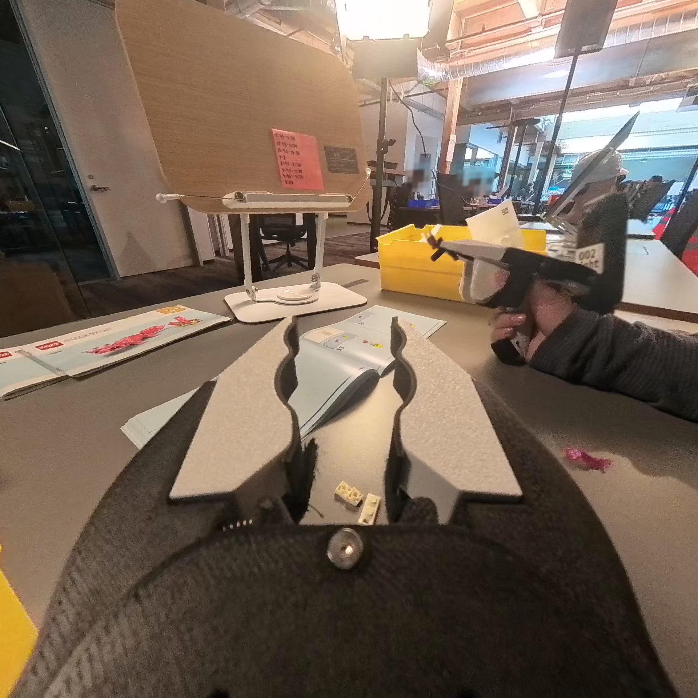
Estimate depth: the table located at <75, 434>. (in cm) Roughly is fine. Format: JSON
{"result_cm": 23}

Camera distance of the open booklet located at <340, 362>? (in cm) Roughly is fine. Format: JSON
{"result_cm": 29}

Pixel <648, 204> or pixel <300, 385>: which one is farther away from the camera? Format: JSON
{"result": "pixel <648, 204>"}

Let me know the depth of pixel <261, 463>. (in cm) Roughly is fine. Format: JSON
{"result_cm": 7}

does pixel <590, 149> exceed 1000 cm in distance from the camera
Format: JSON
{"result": false}

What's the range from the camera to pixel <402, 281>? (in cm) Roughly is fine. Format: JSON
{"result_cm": 57}

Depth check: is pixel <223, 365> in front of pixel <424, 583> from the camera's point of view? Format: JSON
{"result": false}

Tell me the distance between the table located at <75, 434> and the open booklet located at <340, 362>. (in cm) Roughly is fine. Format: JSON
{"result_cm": 22}

